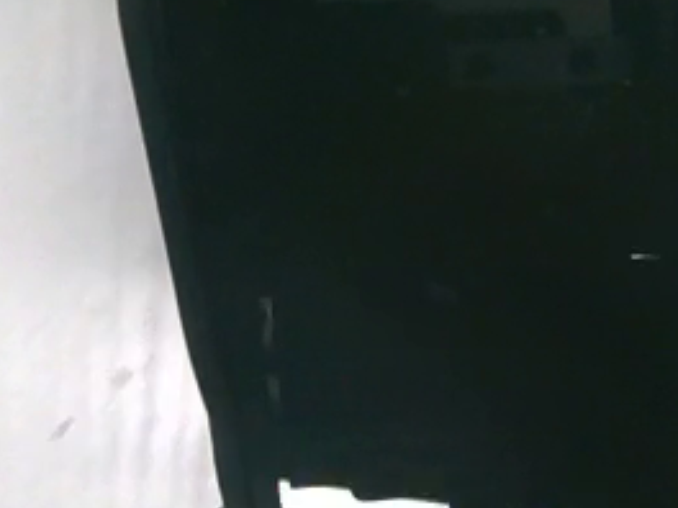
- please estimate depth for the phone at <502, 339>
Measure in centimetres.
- I'd say 11.3 cm.
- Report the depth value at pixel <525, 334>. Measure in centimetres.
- Its depth is about 11.2 cm.
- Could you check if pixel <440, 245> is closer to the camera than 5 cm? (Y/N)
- N
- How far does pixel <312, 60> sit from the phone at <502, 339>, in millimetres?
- ~36 mm
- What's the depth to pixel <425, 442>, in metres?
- Pixel <425, 442> sits about 0.119 m away.
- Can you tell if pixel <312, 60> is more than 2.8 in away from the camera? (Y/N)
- Y
